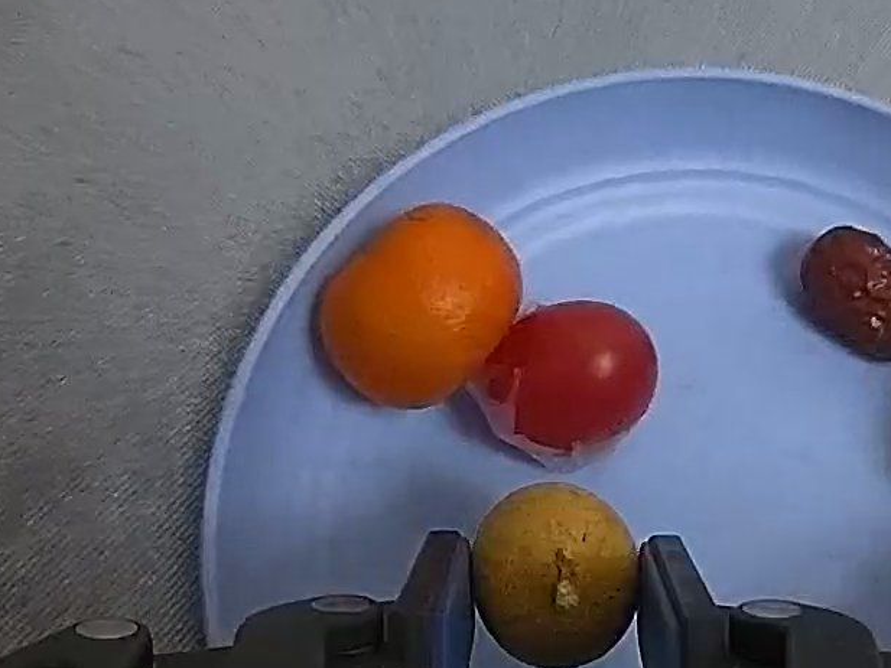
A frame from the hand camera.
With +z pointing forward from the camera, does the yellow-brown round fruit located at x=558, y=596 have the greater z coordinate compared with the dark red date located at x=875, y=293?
No.
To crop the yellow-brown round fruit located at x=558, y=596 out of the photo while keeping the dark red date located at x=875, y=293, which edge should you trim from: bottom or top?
Bottom.
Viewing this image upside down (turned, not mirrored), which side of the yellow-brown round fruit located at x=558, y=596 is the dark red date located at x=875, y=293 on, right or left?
Left.
